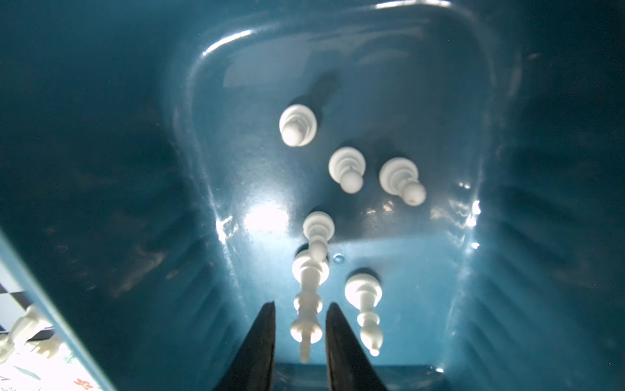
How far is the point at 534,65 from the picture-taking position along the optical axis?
7.4cm

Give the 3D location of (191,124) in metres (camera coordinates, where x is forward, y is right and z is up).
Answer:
(0.099, -0.050, 0.028)

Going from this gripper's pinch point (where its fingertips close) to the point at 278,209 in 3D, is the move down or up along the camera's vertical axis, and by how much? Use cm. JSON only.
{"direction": "up", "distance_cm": 4.1}

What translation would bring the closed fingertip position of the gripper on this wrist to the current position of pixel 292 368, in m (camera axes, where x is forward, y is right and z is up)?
(0.070, -0.006, -0.075)

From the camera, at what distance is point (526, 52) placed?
0.242 feet

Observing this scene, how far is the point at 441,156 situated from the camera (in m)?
0.095

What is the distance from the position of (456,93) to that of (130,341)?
0.490 feet

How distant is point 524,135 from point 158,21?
13.3 cm

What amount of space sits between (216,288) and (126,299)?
54 mm

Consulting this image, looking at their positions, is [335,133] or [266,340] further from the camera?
[335,133]

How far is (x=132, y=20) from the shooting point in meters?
0.064

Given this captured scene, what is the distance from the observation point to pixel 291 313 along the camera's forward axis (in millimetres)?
142

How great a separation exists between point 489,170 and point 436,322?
91 millimetres

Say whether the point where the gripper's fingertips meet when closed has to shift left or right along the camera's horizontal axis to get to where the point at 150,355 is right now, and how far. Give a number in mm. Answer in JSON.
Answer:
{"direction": "left", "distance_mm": 58}

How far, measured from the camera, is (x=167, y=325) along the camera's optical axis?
9.5 centimetres

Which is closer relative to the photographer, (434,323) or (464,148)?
(464,148)

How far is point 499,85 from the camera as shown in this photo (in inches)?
3.19

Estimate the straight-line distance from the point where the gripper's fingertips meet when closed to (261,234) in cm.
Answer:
4.3

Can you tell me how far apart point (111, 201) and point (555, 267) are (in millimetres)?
155

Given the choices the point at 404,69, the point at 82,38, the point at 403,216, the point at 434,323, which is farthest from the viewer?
the point at 434,323

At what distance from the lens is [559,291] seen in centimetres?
7.7

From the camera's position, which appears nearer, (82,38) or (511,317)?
(82,38)

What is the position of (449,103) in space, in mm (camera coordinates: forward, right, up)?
(86, 58, 32)

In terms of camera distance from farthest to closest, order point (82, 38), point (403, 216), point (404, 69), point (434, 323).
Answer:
point (434, 323), point (403, 216), point (404, 69), point (82, 38)

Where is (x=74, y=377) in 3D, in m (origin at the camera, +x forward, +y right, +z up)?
(0.209, -0.216, -0.168)

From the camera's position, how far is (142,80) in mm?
79

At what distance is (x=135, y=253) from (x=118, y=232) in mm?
10
